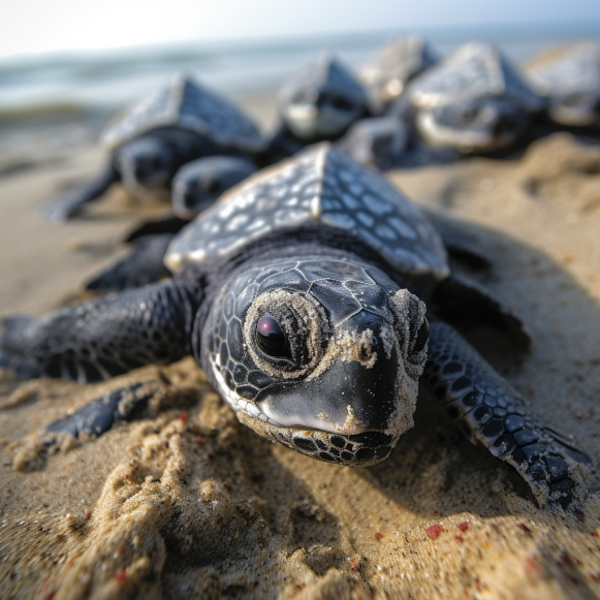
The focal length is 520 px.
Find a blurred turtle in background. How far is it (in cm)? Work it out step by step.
Location: (164, 143)
Endpoints: (42, 209), (237, 107)
Span in pixels = √((237 − 42)² + (209 − 107)²) = 220 px
True span ≈ 4.8 cm
Depth = focal length × true span ÷ span in pixels = 520 × 4.8 ÷ 220 = 11.3 cm
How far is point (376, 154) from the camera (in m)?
0.11
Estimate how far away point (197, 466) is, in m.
0.04
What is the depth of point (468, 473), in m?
0.04
